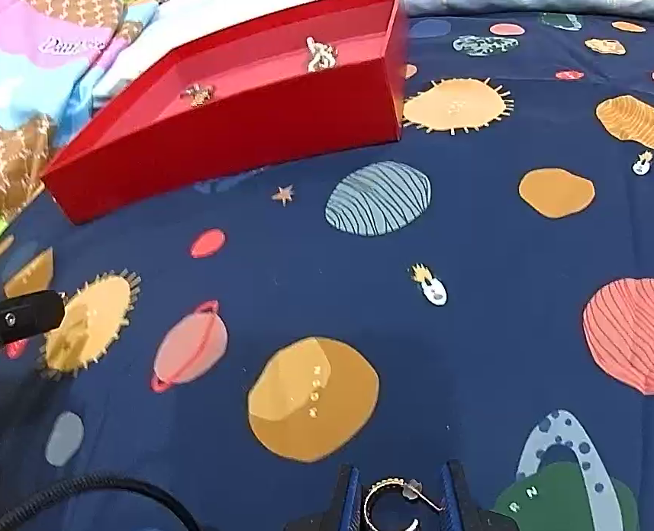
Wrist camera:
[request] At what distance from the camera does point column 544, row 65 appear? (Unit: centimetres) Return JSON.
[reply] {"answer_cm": 29.3}
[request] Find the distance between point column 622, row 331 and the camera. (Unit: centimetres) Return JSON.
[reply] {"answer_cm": 13.4}
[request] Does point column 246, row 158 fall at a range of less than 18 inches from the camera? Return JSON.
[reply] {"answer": true}
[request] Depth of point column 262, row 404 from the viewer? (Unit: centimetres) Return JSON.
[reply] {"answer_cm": 15.8}
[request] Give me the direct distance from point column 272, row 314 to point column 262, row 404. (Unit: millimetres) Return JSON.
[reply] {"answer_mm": 41}
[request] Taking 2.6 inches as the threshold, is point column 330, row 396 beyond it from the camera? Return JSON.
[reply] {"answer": true}
